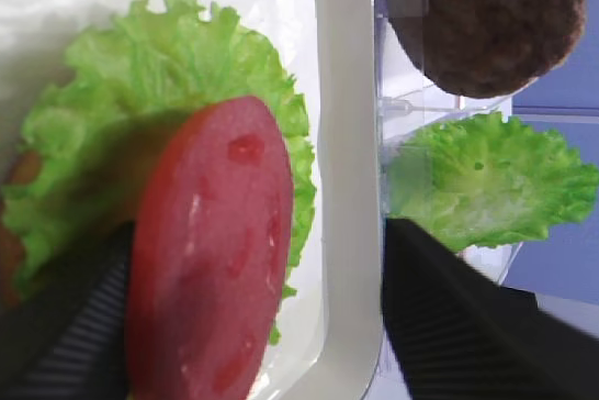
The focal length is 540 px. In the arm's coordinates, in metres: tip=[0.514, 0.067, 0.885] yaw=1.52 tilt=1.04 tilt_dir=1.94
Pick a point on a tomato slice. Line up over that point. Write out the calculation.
Tomato slice: at (208, 257)
Spot straight below the gripper: (237, 252)
Error right in the picture ≈ -0.014 m
Error up in the picture ≈ 0.001 m
Picture right, in the arm's axes = (cos(yaw), sin(yaw)) = (cos(1.52), sin(1.52)) = (0.051, 0.999)
Picture up, in the arm's axes = (-sin(yaw), cos(yaw)) = (-0.999, 0.051)
Move = error right * picture right + error up * picture up = -0.014 * (0.051, 0.999) + 0.001 * (-0.999, 0.051) = (-0.002, -0.014) m
Goal = tip + move = (0.514, 0.067) + (-0.002, -0.014) = (0.512, 0.053) m
Length of the move = sqrt((-0.002)^2 + (-0.014)^2) = 0.014 m
Already lined up (within 0.02 m)? 0.014 < 0.02, so yes
